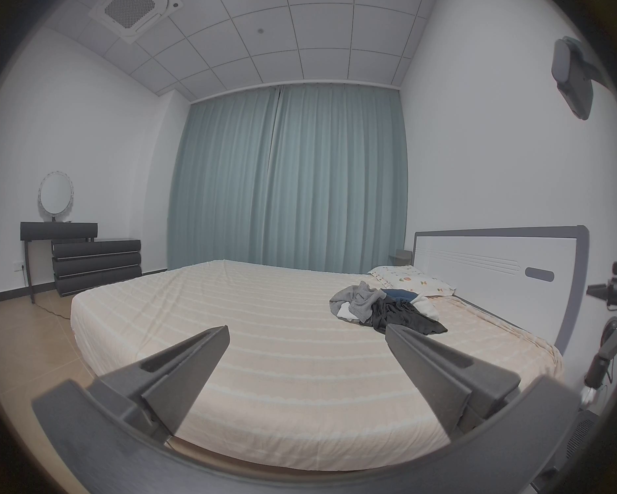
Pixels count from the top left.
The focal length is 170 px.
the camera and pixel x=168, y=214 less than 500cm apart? yes
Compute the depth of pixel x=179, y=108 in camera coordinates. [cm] 182.9cm
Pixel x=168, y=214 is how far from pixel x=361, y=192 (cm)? 279.9cm
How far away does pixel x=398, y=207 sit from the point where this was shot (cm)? 186.0cm
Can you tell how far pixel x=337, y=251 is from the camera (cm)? 194.4cm
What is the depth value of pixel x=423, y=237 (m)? 1.385m
